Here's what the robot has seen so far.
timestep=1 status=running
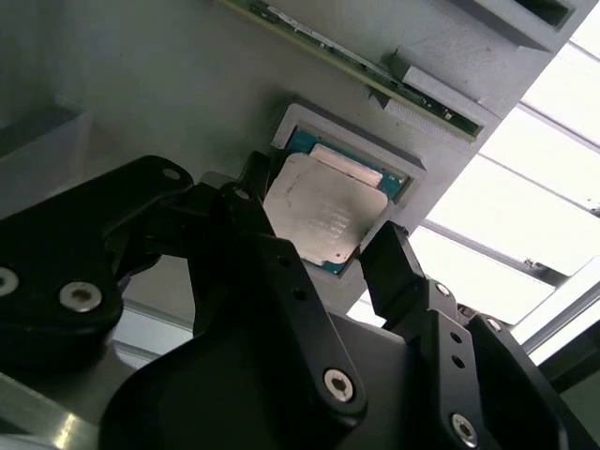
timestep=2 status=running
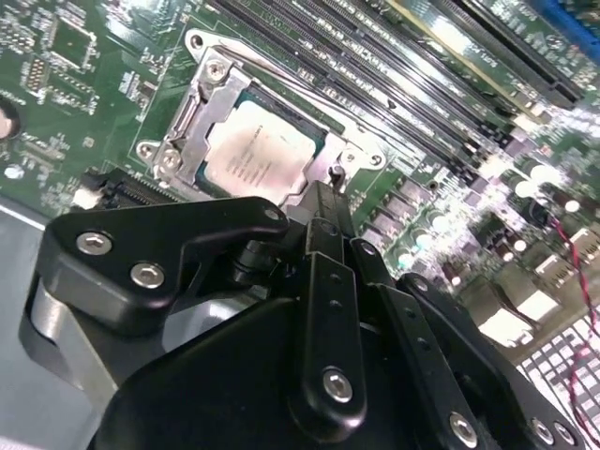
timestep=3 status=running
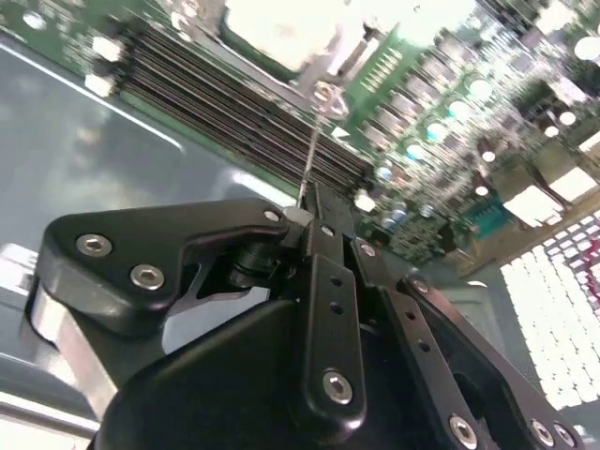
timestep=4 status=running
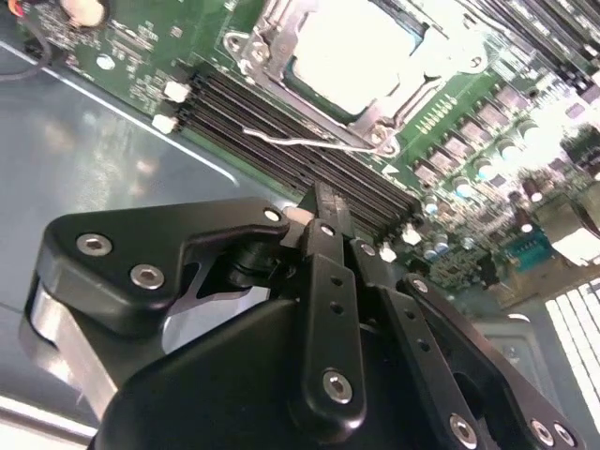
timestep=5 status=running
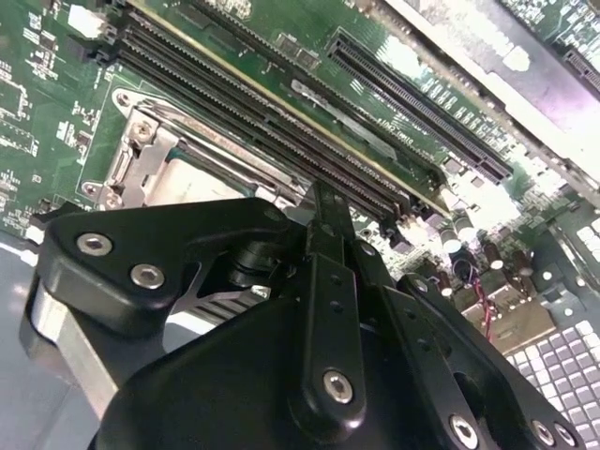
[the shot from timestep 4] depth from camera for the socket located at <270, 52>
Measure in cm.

16.8 cm

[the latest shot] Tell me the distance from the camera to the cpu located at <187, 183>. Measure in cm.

17.1 cm

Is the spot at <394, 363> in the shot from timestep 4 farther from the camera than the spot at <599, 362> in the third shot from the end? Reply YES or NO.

NO

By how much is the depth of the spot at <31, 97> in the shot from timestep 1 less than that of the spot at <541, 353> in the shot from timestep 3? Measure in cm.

2.2 cm

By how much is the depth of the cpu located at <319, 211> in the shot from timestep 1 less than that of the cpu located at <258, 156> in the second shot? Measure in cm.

2.4 cm

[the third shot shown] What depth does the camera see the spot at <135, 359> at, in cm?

6.8 cm

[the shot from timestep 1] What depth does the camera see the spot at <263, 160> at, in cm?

14.1 cm

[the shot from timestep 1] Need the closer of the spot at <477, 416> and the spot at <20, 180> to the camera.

The spot at <477, 416>

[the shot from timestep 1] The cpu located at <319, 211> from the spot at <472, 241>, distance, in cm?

8.2 cm

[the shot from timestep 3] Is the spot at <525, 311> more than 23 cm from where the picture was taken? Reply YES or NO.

NO

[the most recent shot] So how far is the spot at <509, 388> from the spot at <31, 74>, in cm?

20.0 cm

